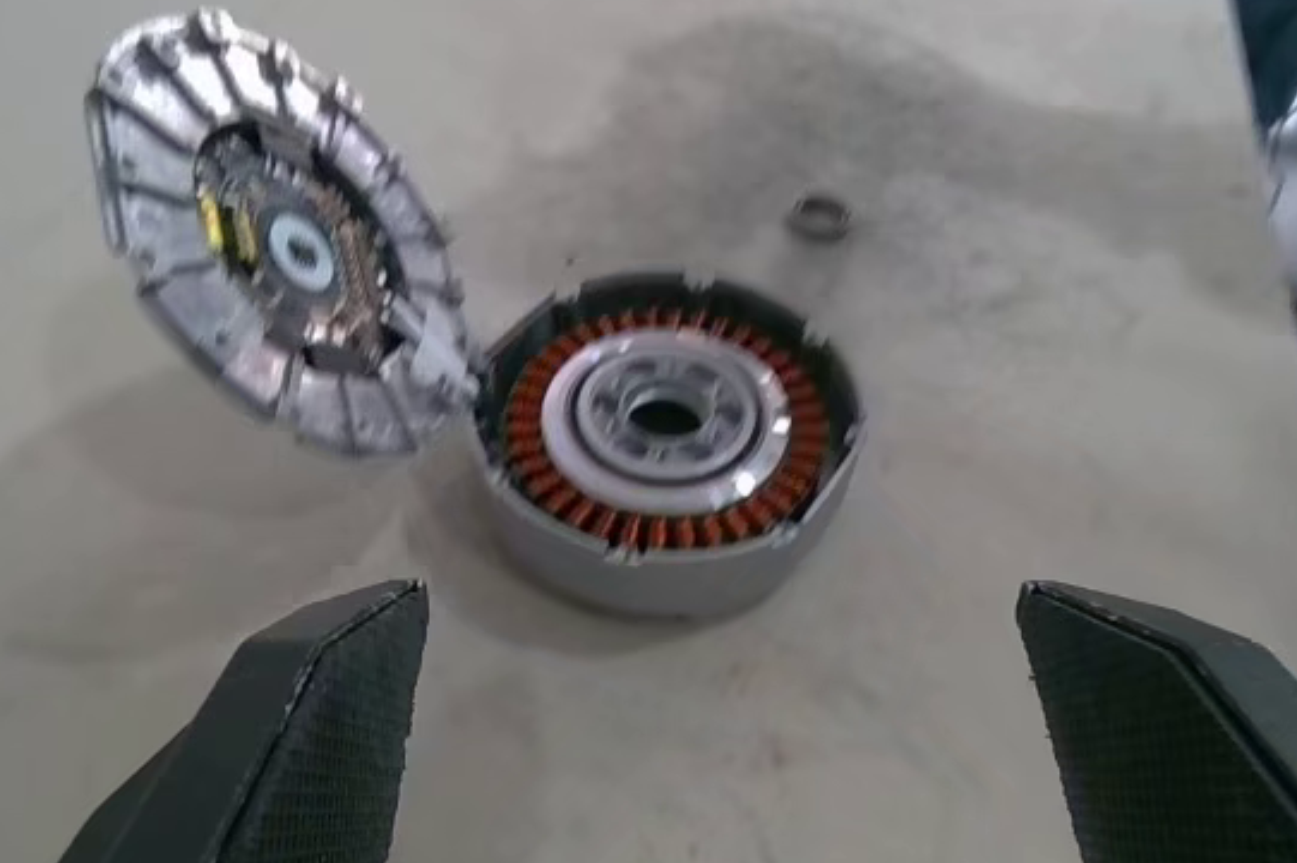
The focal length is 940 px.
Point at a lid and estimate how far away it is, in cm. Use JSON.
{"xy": [279, 238], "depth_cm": 18.9}
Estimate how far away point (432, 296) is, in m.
0.217
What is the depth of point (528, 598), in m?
0.215
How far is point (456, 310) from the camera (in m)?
0.219
